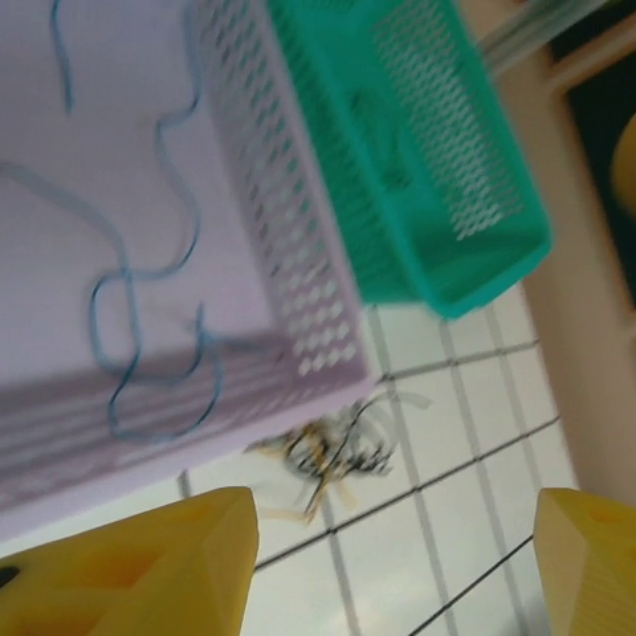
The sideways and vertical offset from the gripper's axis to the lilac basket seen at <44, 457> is 18 cm to the left and 11 cm down.
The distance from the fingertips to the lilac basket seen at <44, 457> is 25 cm.
